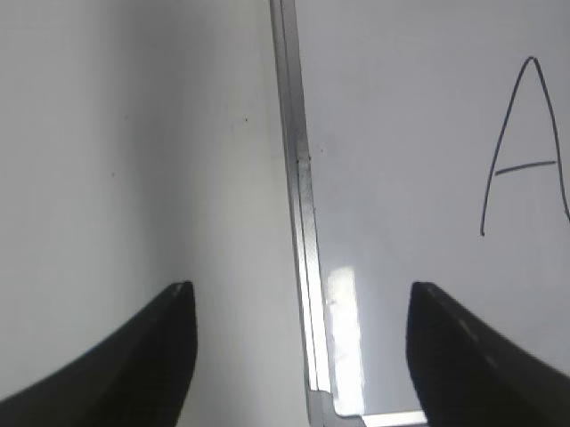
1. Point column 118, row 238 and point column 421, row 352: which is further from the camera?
point column 118, row 238
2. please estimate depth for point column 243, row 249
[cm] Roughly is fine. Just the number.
36
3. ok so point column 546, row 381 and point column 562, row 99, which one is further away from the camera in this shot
point column 562, row 99
